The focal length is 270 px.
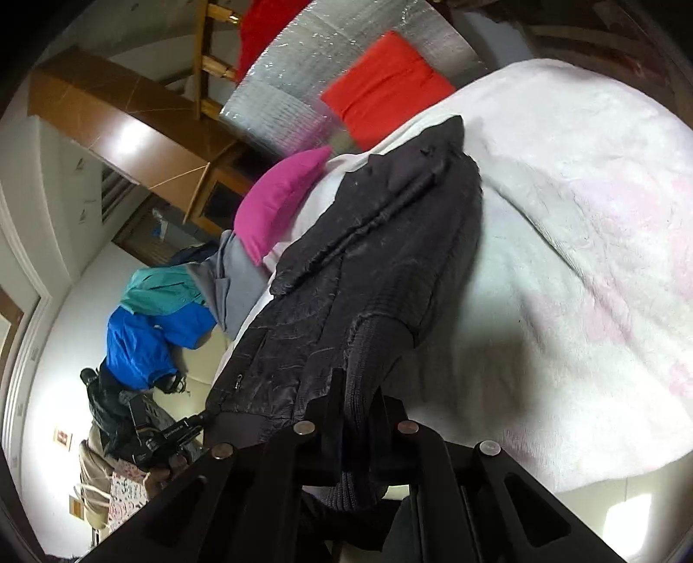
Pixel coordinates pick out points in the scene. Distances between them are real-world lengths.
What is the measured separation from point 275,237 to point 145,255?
4.239m

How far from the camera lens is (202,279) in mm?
913

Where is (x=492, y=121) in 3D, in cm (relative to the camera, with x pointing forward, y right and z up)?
(32.2, 23.7, 31.0)

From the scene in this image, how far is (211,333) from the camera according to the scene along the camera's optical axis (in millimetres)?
860

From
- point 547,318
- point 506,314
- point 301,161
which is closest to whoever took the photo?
point 547,318

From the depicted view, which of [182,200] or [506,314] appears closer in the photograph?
[506,314]

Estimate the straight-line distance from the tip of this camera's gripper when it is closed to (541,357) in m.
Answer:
0.144

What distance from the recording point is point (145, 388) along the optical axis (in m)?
0.729

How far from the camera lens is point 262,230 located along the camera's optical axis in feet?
2.302

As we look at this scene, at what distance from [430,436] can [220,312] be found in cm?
95.2

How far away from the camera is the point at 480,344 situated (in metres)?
0.204

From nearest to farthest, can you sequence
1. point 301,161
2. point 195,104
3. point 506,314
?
point 506,314 < point 301,161 < point 195,104

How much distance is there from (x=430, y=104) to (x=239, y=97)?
0.779 m

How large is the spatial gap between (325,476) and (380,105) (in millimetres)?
926

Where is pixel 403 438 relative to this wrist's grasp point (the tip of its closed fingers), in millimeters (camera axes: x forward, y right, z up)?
(-53, 16, -5)

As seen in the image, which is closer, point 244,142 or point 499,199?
point 499,199

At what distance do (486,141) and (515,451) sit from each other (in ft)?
1.333

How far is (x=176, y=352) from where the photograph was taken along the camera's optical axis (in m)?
0.771

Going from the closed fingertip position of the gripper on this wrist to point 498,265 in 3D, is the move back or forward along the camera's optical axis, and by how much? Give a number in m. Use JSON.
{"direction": "forward", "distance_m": 0.095}

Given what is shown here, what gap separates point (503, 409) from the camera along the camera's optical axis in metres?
0.164

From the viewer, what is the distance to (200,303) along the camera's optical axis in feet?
2.928

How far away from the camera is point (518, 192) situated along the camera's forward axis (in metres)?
0.236

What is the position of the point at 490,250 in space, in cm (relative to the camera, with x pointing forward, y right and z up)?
(23.8, 13.9, 5.5)

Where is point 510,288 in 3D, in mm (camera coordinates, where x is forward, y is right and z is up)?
(204, 139, 16)

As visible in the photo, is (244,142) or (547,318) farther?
(244,142)

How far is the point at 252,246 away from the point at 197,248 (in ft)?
1.881

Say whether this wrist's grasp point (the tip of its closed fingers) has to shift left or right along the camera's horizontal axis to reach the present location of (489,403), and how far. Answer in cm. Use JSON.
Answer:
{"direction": "right", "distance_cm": 10.4}
